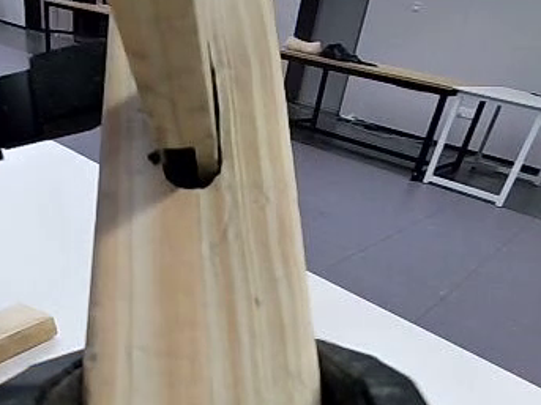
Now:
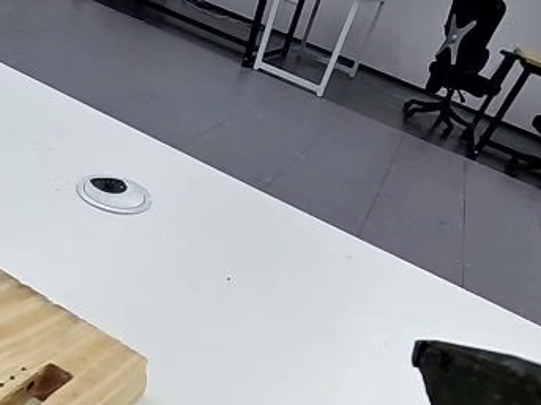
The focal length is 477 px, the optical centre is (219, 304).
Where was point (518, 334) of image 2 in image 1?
out of view
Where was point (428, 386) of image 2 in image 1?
on the gripper
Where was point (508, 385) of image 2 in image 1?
on the gripper
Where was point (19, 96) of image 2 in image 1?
hidden
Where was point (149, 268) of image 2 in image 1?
out of view
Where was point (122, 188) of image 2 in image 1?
hidden
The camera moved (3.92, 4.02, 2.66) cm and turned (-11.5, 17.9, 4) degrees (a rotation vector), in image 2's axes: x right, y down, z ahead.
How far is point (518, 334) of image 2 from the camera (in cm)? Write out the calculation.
In image 1: out of view, so can't triangulate
Depth by eye: about 37.0 cm
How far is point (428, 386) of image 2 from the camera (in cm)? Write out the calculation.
In image 1: it moves with the camera, so can't triangulate
Depth by eye: about 9.5 cm
